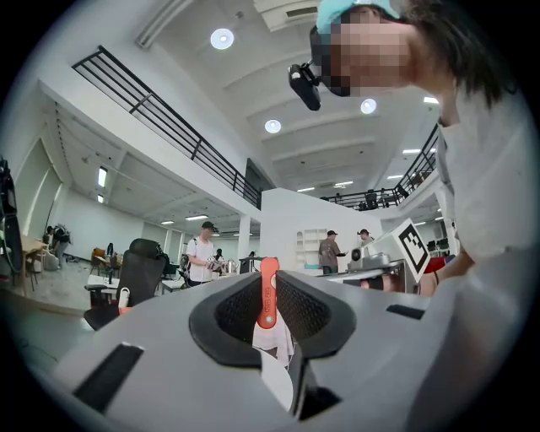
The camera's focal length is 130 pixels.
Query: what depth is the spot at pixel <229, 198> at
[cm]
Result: Roughly 315.6 cm.
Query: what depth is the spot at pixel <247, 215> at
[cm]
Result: Roughly 385.7 cm.
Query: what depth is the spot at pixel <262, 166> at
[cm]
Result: Roughly 532.2 cm.
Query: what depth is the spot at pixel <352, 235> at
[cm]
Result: Roughly 319.7 cm.
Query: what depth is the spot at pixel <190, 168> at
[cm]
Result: Roughly 217.3 cm.
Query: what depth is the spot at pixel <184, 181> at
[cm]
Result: Roughly 217.1 cm.
